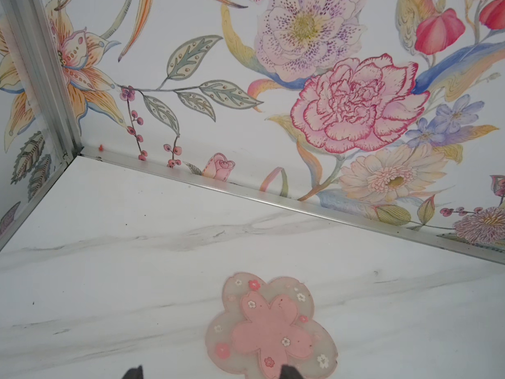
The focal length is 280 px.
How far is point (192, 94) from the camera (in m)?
0.404
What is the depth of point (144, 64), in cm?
39.0
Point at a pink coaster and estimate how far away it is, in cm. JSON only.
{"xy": [264, 334], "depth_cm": 32.9}
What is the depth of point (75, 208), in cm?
40.4
